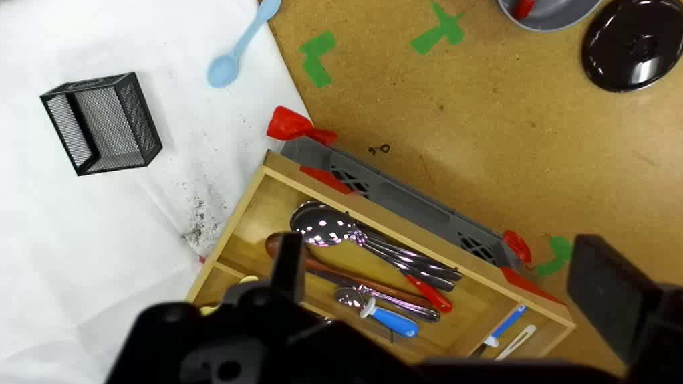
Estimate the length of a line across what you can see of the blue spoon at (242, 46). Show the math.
Real size ≈ 14.6 cm
Edges: (210, 85), (281, 1)
Size in pixels = √((281 - 210)² + (85 - 1)²) = 110 px
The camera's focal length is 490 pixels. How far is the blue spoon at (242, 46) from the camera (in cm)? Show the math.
Distance from the camera = focal length × real size / size in pixels = 490 × 14.6 / 110 = 65.0 cm
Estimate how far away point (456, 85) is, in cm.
64.3
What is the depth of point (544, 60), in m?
0.62
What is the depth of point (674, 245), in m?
0.74
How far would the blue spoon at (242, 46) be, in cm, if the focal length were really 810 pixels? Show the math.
Distance from the camera = focal length × real size / size in pixels = 810 × 14.6 / 110 = 107.5 cm
